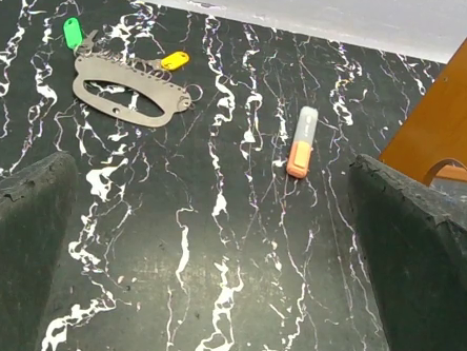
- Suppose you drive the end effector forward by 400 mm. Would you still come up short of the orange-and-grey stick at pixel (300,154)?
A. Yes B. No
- B
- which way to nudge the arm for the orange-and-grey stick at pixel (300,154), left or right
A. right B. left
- A
